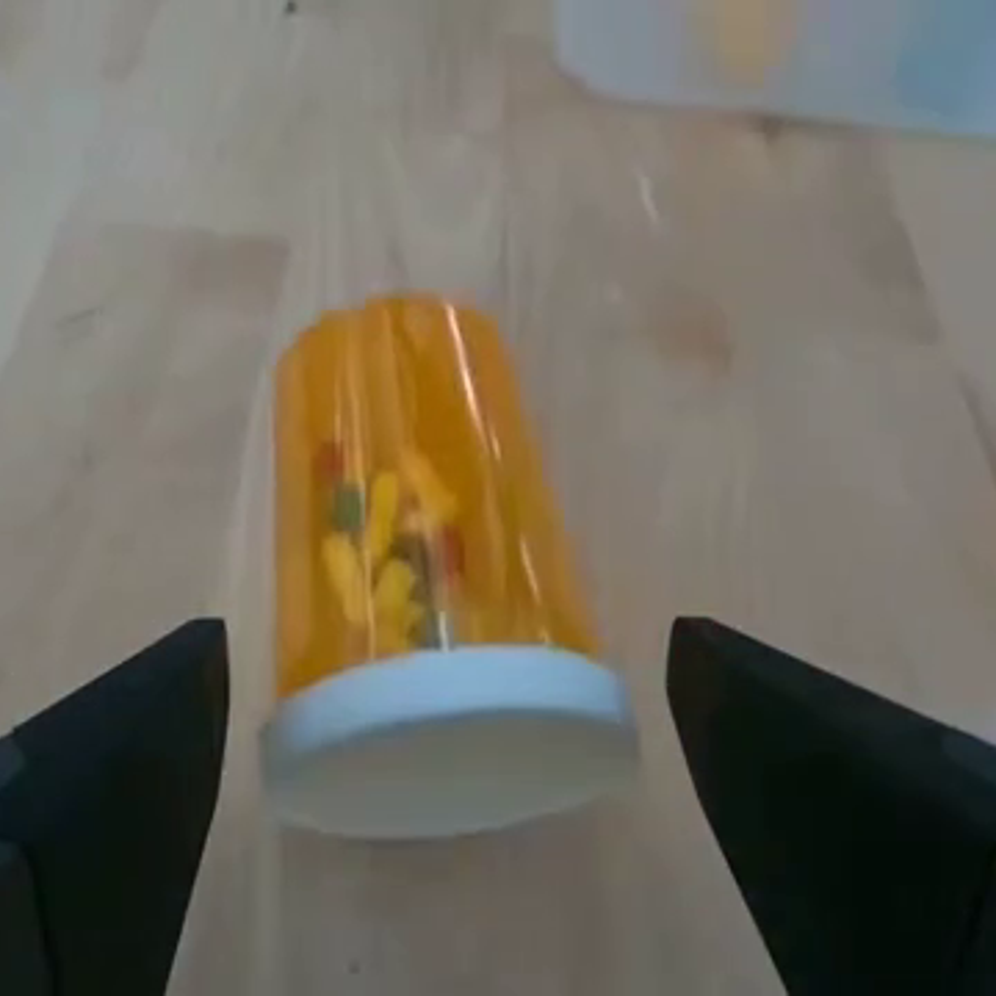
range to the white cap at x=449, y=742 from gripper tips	0.7 in
